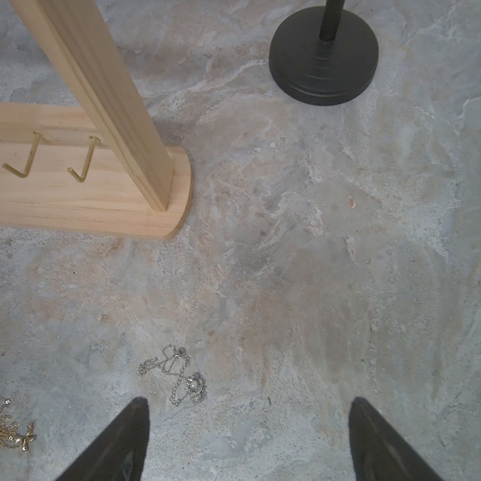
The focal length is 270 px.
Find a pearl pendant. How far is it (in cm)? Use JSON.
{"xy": [194, 385], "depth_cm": 21.8}
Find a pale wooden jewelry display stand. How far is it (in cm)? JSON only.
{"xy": [57, 196], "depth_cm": 25.6}
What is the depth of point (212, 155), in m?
0.28
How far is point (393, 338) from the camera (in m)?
0.22
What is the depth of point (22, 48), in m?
0.33
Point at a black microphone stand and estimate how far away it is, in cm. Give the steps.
Location: (324, 62)
Edge pixels: (272, 76), (375, 35)
Size in the image = sqrt((375 - 272)^2 + (76 - 35)^2) = 111 px
Actual size: about 12.0 cm
Distance = focal length * actual size / size in the image = 270 * 12.0 / 111 = 29.2 cm
